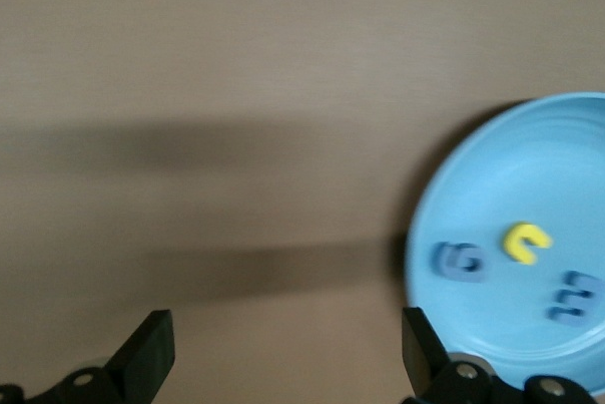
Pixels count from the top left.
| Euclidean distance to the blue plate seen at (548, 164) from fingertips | 19 centimetres |
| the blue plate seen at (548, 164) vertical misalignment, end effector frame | 5 centimetres up |
